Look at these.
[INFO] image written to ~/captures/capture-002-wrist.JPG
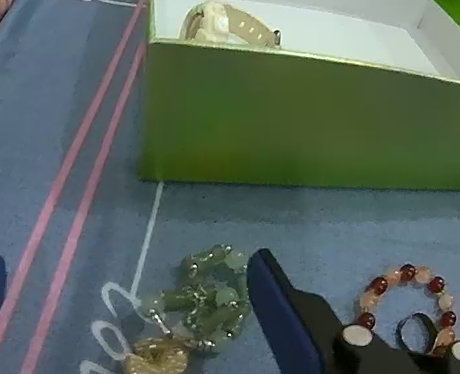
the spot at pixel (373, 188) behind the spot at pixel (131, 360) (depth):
9 cm
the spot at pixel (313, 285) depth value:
16 cm
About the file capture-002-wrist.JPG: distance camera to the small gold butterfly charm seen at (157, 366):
12 cm
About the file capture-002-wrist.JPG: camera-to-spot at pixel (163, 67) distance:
13 cm
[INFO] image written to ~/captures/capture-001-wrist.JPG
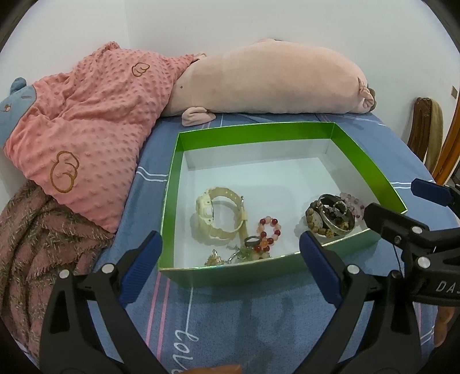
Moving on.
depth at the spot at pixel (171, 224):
17 cm
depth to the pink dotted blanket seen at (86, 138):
20 cm
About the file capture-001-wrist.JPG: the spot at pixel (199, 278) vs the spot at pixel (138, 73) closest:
the spot at pixel (199, 278)
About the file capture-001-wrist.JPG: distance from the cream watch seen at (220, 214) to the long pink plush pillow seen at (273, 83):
33 cm
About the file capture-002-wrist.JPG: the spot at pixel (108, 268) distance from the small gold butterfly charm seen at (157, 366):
5 cm
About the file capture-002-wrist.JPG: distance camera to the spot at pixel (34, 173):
16 cm
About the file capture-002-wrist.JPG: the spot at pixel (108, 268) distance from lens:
15 cm
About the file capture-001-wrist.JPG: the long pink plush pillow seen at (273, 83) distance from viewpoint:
37 cm
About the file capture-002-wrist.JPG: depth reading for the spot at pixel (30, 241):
14 cm
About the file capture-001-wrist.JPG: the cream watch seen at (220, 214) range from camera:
23 cm
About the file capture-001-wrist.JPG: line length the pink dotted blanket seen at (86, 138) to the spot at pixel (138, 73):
24 cm
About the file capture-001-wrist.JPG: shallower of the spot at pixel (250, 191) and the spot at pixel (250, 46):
the spot at pixel (250, 191)
